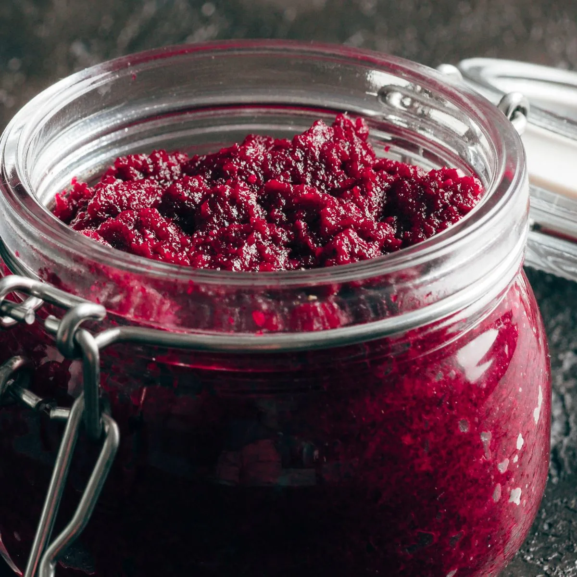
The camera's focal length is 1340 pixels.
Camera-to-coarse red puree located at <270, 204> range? 24.5 centimetres
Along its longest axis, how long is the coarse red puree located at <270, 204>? 7.8 centimetres
